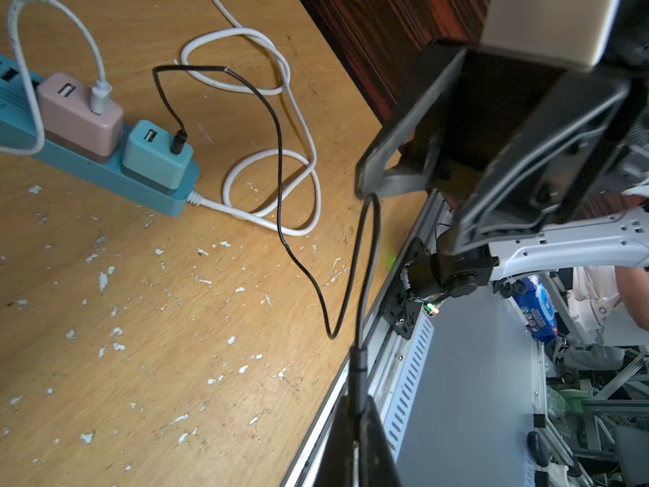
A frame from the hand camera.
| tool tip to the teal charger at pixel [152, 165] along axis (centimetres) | 16.2 |
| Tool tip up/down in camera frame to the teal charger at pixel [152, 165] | up |
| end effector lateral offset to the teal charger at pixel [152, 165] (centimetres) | left 15.7 |
